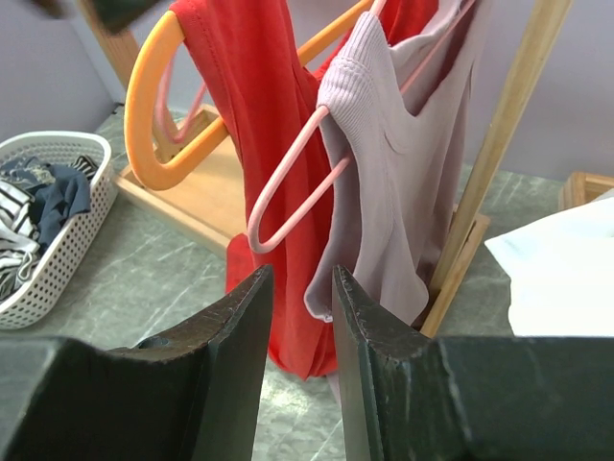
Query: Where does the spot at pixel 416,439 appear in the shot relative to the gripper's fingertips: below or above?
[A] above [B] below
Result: B
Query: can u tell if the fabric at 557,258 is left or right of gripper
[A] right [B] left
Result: A
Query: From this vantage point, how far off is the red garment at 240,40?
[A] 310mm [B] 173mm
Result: B
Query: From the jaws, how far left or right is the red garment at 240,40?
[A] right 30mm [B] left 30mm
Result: B
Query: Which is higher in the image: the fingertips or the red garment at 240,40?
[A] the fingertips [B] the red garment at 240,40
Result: B
